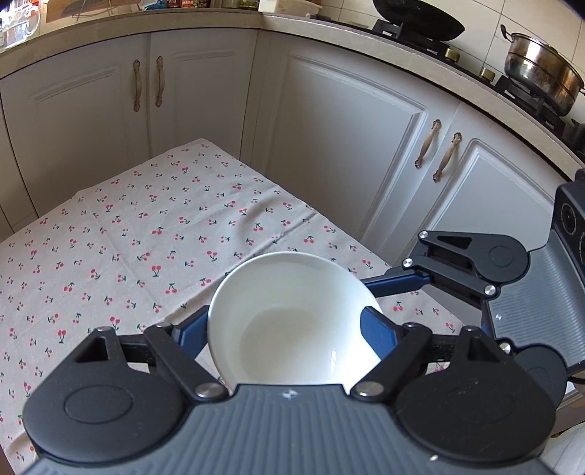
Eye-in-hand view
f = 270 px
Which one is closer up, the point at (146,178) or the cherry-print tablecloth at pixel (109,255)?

the cherry-print tablecloth at pixel (109,255)

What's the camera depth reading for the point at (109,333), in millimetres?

82 mm

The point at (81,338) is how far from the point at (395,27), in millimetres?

975 mm

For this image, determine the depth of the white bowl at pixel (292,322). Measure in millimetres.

175 mm

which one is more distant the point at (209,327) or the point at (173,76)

the point at (173,76)

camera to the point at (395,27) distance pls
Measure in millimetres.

560 mm

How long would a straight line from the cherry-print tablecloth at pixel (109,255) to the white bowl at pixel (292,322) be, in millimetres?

265 mm

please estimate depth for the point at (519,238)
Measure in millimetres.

491 mm

